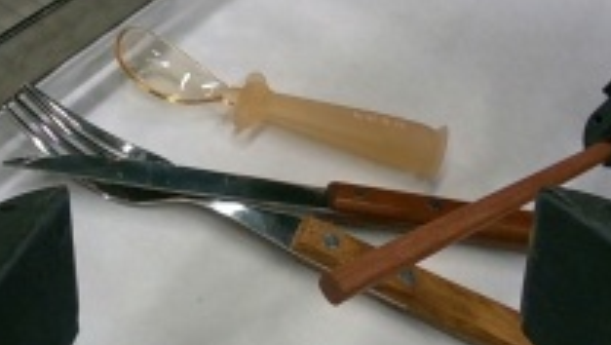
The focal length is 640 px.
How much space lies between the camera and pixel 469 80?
29.4cm

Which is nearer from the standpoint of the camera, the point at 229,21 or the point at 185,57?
the point at 185,57

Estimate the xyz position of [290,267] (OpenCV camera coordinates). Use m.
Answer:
(-0.005, 0.032, 0.211)

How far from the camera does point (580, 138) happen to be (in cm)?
28.7

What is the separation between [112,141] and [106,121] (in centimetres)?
1.2

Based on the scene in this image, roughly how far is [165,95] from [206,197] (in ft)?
0.178

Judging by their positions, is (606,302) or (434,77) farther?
(434,77)

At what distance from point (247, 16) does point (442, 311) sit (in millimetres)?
157

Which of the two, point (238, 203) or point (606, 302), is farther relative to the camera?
point (238, 203)

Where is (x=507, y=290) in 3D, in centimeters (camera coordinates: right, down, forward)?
(6.9, 4.1, 22.6)

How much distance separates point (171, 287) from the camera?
196 mm

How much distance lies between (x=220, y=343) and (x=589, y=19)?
271mm

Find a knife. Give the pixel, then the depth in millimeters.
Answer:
(273,188), 217 millimeters

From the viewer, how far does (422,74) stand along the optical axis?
0.948ft

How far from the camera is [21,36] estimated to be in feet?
0.671

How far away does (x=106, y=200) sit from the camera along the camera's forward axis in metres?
0.209

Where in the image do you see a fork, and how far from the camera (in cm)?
(317, 252), 20.3 cm

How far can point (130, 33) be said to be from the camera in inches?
10.19

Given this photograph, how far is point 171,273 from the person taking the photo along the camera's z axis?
0.198 meters
